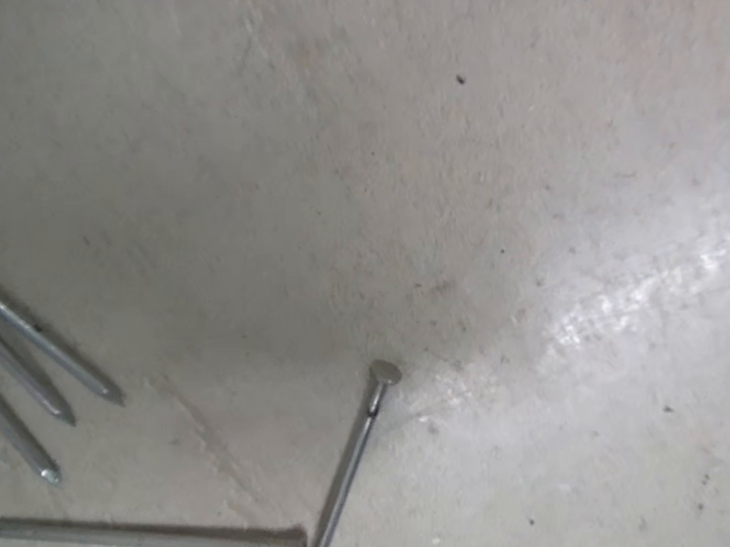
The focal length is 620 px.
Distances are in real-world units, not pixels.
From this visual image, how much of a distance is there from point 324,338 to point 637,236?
0.221 feet

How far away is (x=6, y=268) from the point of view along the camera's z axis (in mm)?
137

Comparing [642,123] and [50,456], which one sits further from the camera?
[50,456]

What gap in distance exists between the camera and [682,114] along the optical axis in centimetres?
11.0

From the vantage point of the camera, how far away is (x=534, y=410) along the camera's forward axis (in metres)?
0.131

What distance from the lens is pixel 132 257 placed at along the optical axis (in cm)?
13.3

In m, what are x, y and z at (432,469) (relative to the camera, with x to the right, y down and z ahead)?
(0.016, 0.042, 0.139)

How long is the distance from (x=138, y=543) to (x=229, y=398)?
0.141 ft

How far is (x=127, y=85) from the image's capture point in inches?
4.82

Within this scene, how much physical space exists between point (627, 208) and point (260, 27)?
0.250 feet

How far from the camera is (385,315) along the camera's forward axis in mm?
129

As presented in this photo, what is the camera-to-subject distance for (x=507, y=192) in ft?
0.389

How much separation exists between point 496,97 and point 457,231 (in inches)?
1.00

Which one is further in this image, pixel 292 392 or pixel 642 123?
pixel 292 392

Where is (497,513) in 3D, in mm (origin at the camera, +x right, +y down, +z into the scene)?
(31, 52, 140)

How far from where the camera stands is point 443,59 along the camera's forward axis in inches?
4.45
